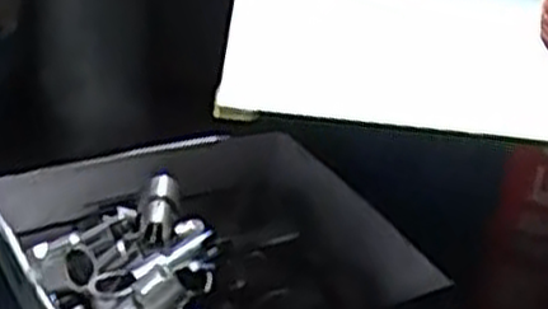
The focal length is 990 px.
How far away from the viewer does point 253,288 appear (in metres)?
0.983

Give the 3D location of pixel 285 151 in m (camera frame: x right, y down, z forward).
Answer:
(0.012, -0.003, 1.067)

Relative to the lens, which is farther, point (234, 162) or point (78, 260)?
point (234, 162)

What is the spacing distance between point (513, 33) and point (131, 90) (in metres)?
0.485

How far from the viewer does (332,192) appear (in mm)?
1035

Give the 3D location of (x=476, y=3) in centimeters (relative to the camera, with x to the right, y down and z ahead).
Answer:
(21.9, -16.4, 106.8)

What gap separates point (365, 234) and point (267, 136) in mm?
155

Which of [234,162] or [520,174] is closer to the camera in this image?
[520,174]

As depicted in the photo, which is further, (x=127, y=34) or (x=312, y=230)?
(x=127, y=34)

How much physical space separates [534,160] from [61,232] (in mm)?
466

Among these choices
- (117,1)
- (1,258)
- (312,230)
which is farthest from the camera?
(117,1)

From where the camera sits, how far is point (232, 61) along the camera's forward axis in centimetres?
81.3

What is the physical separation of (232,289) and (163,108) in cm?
42.8

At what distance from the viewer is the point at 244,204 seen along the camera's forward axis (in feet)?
3.582

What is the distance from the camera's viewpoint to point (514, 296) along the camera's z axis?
3.126ft

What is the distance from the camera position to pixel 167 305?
898 mm

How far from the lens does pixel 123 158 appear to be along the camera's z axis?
102.8cm

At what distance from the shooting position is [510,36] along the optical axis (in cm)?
105.9

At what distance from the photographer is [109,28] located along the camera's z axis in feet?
3.774

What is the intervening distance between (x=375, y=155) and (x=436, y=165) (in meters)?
0.077

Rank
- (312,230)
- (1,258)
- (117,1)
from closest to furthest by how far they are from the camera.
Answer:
1. (1,258)
2. (312,230)
3. (117,1)

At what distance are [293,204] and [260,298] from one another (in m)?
0.140

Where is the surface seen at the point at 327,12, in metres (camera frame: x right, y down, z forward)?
(0.053, -0.142, 0.983)
